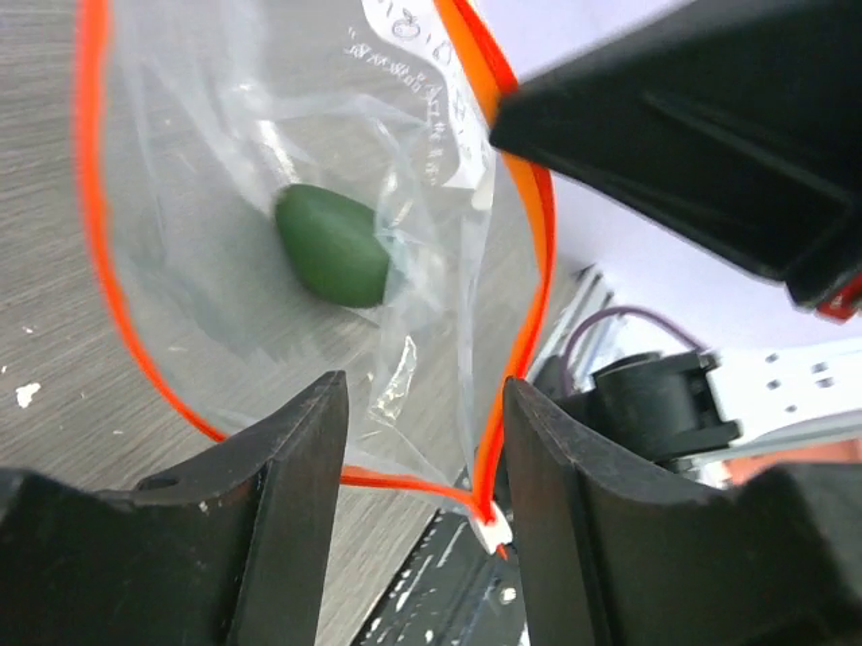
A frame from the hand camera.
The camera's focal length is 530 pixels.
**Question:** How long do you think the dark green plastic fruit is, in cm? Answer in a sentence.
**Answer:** At its longest, the dark green plastic fruit measures roughly 7.9 centimetres.

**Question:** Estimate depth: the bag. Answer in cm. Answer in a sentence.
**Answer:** Relative to the camera, the bag sits at a depth of 35.2 centimetres.

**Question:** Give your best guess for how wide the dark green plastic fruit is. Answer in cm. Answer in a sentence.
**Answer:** The dark green plastic fruit measures 5.4 centimetres across.

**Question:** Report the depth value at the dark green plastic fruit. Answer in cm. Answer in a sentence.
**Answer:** From where the picture was taken, the dark green plastic fruit is about 31.3 centimetres away.

